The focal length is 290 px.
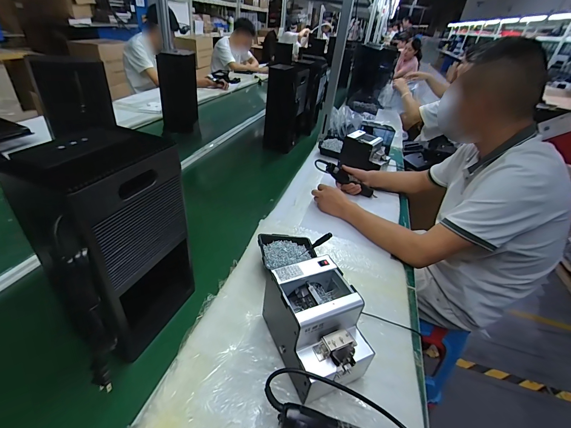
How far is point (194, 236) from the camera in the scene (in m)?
0.87

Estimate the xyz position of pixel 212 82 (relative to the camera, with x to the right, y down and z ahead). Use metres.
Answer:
(-0.591, -1.057, 2.329)

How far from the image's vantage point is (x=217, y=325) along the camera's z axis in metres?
0.56

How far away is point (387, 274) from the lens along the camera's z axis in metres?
0.74

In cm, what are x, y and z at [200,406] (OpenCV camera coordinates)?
(-13.2, 30.0, 45.0)

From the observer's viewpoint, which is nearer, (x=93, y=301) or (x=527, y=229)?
(x=93, y=301)

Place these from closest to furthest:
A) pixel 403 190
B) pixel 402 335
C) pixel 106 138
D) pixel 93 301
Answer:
pixel 93 301 < pixel 106 138 < pixel 402 335 < pixel 403 190

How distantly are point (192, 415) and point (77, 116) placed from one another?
39.09 inches

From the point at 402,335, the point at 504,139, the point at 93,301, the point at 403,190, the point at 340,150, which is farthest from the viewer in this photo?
the point at 340,150

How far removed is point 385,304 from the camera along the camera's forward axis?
25.94 inches

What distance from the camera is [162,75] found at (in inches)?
54.26

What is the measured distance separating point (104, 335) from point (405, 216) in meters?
0.92

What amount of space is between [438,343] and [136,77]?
261.6cm

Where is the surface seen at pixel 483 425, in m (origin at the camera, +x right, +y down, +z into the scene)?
(0.801, 0.854, 1.169)

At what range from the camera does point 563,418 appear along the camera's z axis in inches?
47.59

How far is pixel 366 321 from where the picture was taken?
61.1 centimetres

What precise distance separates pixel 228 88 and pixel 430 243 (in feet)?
6.91

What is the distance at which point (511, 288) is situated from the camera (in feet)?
2.65

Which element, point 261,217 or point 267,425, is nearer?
point 267,425

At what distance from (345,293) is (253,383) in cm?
21.8

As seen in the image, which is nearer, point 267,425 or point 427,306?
point 267,425

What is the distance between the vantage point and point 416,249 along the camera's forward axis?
0.76m

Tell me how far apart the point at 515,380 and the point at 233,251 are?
4.830 ft
